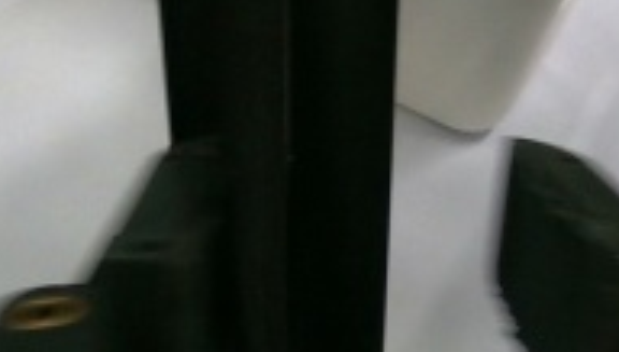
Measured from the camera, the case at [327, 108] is 6.3 cm away.
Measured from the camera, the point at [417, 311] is 24.3 cm away.
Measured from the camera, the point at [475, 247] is 26.5 cm away.
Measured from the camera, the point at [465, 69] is 27.7 cm away.
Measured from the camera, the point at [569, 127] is 31.9 cm away.
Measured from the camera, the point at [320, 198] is 6.7 cm away.
